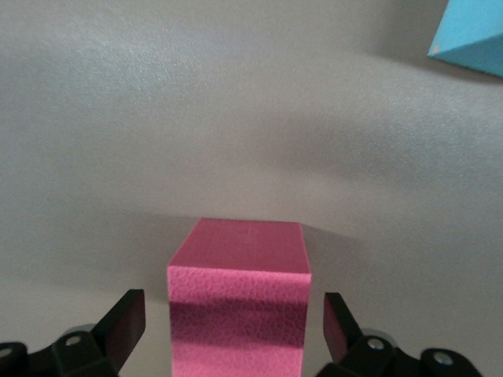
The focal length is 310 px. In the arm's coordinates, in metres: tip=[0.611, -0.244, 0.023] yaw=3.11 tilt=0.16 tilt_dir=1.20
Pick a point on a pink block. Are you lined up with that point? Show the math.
Pink block: at (240, 274)
Spot straight below the gripper: (234, 306)
Gap right in the image ~ 0.007 m
Gap up in the image ~ 0.037 m
Image right, in the arm's axes = (cos(yaw), sin(yaw)) = (cos(3.11), sin(3.11)) = (-1.000, 0.032)
Image up, in the arm's axes = (-sin(yaw), cos(yaw)) = (-0.032, -1.000)
Move = gap right * image right + gap up * image up = 0.007 * (-1.000, 0.032) + 0.037 * (-0.032, -1.000) = (-0.008, -0.037) m
Target = tip + move = (0.611, -0.244) + (-0.008, -0.037) = (0.603, -0.281) m
Length of the move = sqrt((-0.008)**2 + (-0.037)**2) = 0.038 m
Lined up (within 0.02 m)? 0.038 >= 0.02, so no
